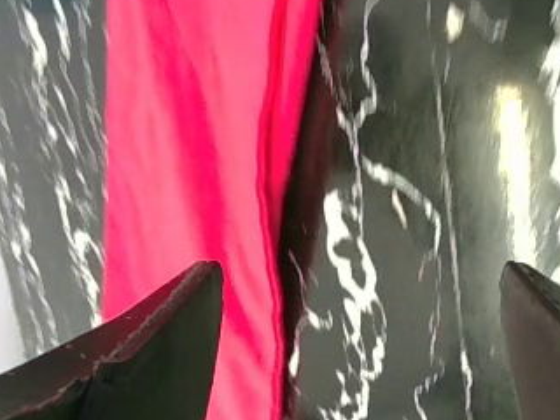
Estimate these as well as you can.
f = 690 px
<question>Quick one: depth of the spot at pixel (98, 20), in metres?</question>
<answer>0.384 metres</answer>
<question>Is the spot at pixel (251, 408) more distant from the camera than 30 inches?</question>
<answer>No</answer>
